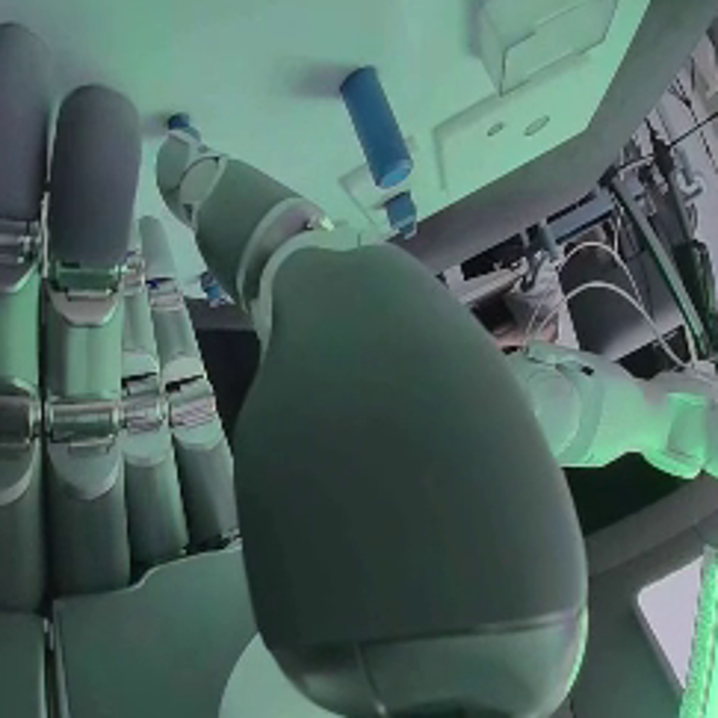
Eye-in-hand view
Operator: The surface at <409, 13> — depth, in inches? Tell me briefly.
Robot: The estimated depth of the surface at <409, 13> from the camera is 5.5 inches.
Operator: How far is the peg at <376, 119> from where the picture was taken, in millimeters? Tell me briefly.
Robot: The peg at <376, 119> sits 141 millimeters from the camera.
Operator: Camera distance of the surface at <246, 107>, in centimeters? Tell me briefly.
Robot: The surface at <246, 107> appears at a camera distance of 14.3 centimeters.
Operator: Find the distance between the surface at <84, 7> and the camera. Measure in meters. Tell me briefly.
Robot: The camera is separated from the surface at <84, 7> by 0.070 meters.
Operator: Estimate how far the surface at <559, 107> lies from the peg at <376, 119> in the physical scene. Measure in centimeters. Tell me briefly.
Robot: Measured in 3D, the distance from the peg at <376, 119> to the surface at <559, 107> is 22.4 centimeters.
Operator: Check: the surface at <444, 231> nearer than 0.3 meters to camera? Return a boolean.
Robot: False
